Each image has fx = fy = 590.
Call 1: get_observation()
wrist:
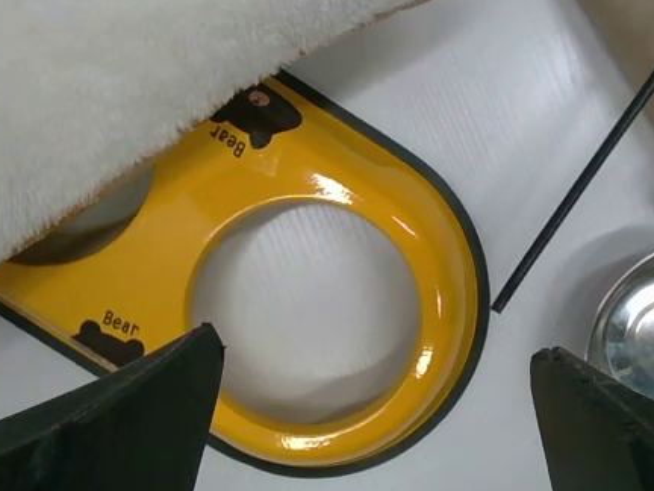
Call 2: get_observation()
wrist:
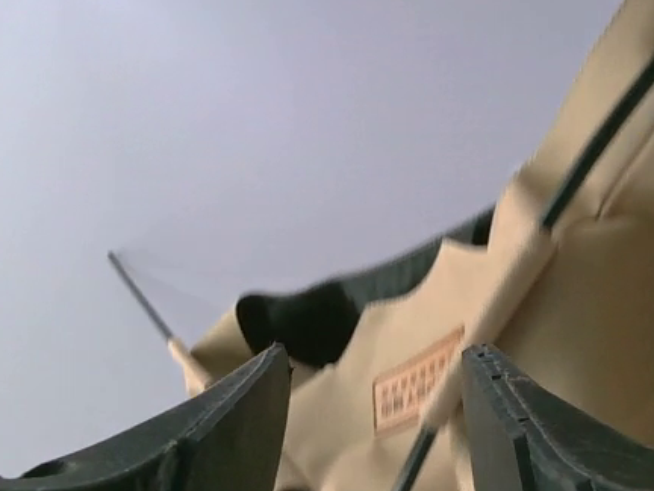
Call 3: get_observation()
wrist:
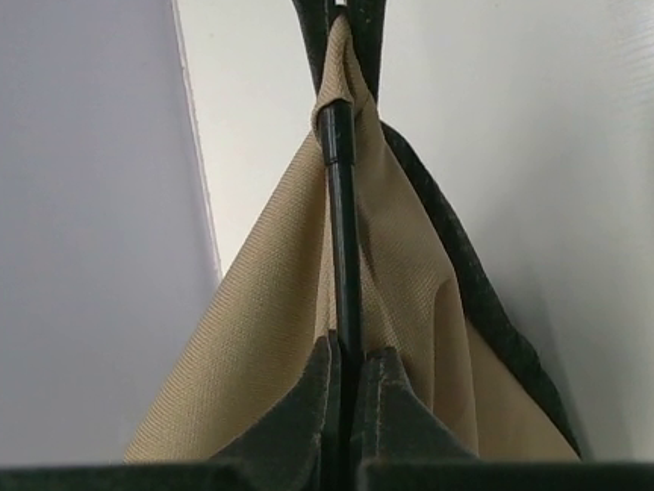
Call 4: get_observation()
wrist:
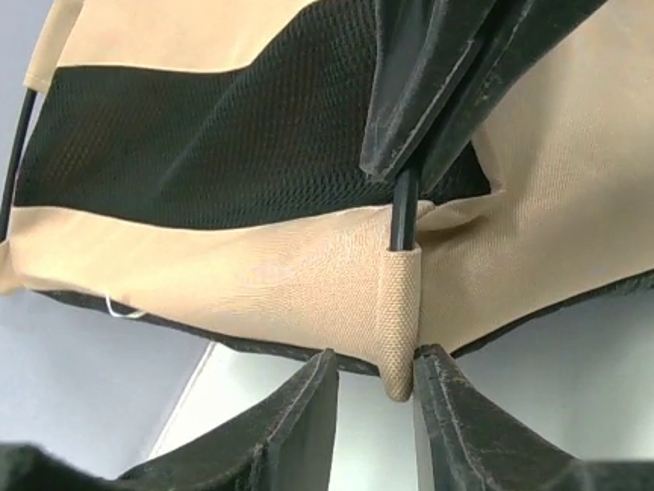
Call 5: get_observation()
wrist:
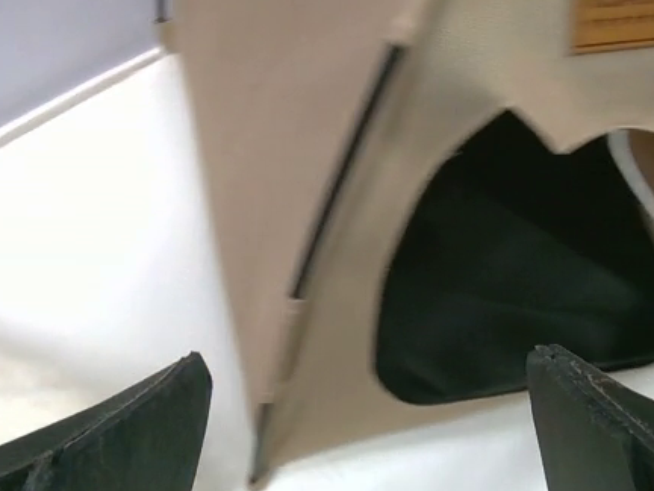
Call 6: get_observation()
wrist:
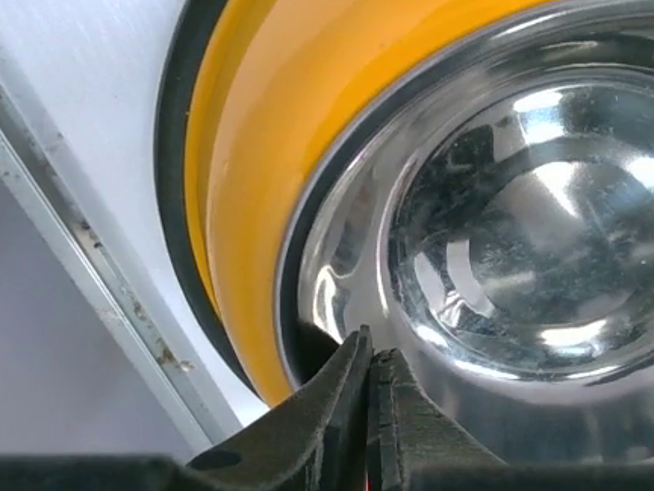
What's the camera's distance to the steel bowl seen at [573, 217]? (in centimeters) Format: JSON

{"estimate_cm": 14.6}

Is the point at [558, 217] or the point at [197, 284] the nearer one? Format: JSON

{"estimate": "point at [558, 217]"}

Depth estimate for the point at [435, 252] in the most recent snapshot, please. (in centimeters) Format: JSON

{"estimate_cm": 15.4}

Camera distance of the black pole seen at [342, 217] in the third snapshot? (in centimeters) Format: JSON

{"estimate_cm": 13.6}

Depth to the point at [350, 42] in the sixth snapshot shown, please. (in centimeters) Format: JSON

{"estimate_cm": 10.5}

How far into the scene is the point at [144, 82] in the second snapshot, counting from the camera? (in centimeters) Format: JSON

{"estimate_cm": 65.9}

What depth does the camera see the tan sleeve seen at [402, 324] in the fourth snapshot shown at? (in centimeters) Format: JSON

{"estimate_cm": 14.6}

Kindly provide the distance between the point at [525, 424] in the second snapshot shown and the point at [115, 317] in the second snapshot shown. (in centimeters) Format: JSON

{"estimate_cm": 54.9}

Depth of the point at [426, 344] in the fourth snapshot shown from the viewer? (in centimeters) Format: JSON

{"estimate_cm": 15.4}

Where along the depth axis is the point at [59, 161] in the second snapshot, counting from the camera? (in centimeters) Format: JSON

{"estimate_cm": 65.0}

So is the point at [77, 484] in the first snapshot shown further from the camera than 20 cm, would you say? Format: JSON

{"estimate": false}

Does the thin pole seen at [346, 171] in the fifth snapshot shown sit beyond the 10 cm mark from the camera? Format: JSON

{"estimate": true}

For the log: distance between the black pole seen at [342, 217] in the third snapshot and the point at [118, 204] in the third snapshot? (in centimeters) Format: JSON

{"estimate_cm": 47.9}

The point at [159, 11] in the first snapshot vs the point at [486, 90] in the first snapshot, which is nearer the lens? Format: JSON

{"estimate": "point at [159, 11] in the first snapshot"}

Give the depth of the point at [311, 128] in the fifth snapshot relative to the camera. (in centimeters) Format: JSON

{"estimate_cm": 26.5}

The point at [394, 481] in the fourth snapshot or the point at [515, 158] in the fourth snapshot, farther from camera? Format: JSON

{"estimate": "point at [394, 481] in the fourth snapshot"}

